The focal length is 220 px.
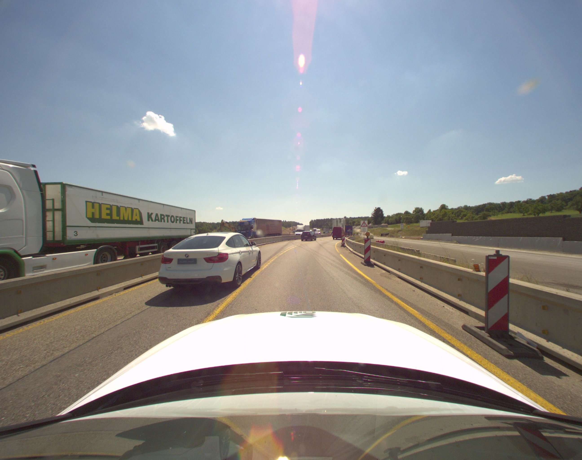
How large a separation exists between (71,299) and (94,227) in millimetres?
6487

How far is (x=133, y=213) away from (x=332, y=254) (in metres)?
11.8

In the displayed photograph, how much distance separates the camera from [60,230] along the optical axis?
317 inches

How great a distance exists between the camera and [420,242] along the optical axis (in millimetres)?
45933

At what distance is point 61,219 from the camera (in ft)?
26.5

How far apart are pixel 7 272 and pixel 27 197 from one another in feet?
7.79

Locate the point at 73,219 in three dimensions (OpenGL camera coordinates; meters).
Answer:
(-8.96, 0.39, -8.81)

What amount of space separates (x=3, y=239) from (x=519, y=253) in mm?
40238

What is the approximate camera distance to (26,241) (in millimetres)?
6980

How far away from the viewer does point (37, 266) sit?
23.9ft

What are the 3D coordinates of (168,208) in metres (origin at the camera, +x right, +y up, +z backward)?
(-8.85, 1.43, -15.27)

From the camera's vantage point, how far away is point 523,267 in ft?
53.6

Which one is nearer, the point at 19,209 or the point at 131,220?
the point at 19,209

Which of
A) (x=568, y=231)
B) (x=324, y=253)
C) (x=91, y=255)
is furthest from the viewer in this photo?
(x=568, y=231)

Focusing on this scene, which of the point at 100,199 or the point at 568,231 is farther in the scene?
the point at 568,231

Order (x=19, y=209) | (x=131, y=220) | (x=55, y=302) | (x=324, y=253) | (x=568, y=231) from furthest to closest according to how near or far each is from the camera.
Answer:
1. (x=568, y=231)
2. (x=324, y=253)
3. (x=131, y=220)
4. (x=19, y=209)
5. (x=55, y=302)

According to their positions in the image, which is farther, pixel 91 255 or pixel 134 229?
pixel 134 229

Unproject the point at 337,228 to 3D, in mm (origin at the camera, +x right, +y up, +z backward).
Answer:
(8432, 33, -43777)

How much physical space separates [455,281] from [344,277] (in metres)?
3.33

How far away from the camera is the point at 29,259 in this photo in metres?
7.05

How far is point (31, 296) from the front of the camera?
3.93m

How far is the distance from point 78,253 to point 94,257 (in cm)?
61

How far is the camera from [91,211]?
938 centimetres
